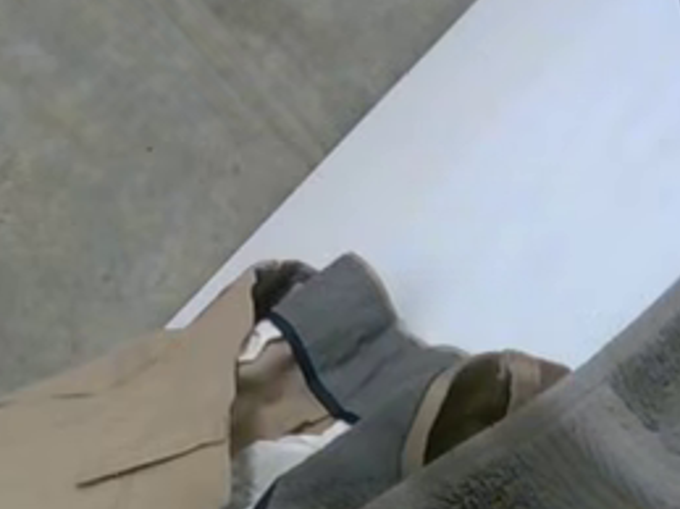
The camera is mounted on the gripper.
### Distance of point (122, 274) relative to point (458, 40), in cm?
26.4

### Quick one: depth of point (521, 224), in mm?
428

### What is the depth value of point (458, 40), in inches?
26.7

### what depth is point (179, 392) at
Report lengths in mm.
379

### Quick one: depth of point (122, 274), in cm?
65.1

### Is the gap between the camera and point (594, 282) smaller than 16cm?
nope

